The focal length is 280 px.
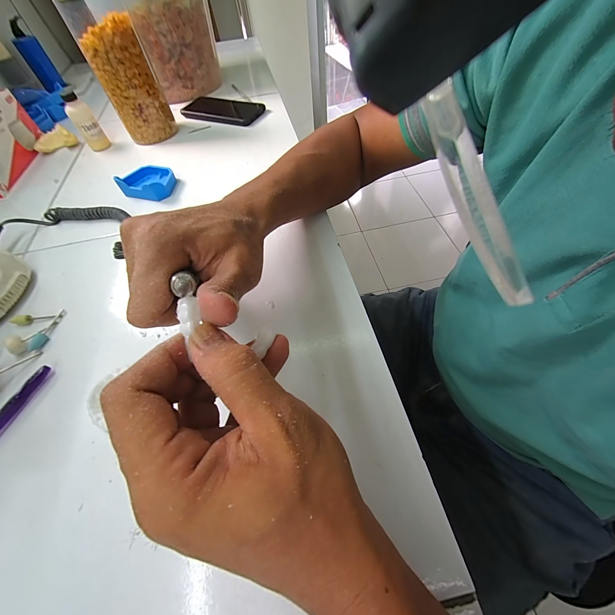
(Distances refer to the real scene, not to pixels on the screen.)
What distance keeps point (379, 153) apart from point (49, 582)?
1.536 ft

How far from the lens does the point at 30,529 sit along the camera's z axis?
194mm

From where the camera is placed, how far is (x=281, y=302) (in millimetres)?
290

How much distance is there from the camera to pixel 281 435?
4.52 inches

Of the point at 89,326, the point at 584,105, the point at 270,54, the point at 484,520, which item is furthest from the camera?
the point at 270,54

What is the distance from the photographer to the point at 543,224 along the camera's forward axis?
21.9 centimetres

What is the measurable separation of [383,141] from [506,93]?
12.2cm

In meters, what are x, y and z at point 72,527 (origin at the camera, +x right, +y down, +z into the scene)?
(-0.166, 0.155, 0.194)

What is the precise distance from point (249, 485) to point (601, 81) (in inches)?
11.71

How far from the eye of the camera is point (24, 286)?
1.043ft

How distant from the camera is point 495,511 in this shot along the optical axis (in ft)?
1.133

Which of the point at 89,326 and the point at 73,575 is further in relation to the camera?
the point at 89,326

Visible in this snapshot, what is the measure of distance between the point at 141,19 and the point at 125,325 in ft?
1.955

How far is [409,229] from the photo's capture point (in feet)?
5.007

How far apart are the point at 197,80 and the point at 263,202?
0.596 meters

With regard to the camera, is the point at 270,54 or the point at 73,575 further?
the point at 270,54

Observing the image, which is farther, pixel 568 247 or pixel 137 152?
pixel 137 152

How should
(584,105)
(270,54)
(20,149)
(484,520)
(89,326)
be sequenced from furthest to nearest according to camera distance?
(270,54) > (20,149) > (484,520) > (89,326) > (584,105)

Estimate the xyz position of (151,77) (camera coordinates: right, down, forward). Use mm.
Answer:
(-258, -379, 455)

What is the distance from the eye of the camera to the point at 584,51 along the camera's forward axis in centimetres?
17.8

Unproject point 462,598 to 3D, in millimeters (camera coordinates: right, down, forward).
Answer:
(90, 170, 161)

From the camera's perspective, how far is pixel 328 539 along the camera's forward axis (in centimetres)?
10.8
